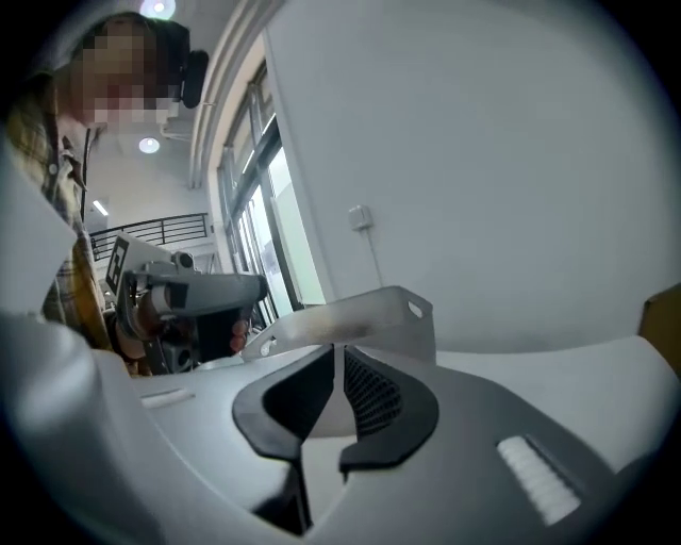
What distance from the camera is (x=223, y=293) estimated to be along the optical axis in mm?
105

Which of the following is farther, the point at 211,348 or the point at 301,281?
the point at 301,281

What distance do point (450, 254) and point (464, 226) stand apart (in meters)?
0.10

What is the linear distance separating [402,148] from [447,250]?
0.40 m

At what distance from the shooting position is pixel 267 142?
1.45 meters

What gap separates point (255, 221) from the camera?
2.25 meters

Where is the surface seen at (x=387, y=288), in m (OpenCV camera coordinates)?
(0.135, 0.063, 0.456)

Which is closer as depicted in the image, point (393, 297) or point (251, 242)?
point (393, 297)

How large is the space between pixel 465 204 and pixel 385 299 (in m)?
0.39

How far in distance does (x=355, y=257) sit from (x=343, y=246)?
8.8 cm

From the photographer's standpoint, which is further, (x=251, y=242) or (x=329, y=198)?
(x=251, y=242)

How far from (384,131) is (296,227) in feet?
4.17

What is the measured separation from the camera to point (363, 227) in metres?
0.67

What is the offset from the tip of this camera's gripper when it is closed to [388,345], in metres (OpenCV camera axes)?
(0.076, 0.060, 0.107)

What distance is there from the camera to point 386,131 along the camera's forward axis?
1.645 feet

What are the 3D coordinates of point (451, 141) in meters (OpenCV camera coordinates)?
(0.356, -0.408, 0.377)

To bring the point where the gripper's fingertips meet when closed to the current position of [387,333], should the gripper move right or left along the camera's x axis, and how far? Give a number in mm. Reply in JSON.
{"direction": "right", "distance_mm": 73}

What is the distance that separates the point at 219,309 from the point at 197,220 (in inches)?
230.53

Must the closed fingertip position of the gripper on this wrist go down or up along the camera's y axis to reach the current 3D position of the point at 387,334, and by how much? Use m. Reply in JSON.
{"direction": "down", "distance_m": 0.043}

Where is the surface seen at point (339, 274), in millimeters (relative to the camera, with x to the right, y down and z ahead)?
(-7, 34, 830)

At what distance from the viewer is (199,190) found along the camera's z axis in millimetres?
3789

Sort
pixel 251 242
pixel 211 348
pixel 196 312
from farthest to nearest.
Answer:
pixel 251 242 → pixel 211 348 → pixel 196 312

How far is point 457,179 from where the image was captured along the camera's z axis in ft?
1.33

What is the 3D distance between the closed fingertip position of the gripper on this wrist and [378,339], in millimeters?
131

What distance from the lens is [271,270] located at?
2.16 m

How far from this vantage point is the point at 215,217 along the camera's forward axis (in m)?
3.40

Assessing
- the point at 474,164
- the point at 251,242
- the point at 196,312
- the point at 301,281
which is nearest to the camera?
the point at 196,312
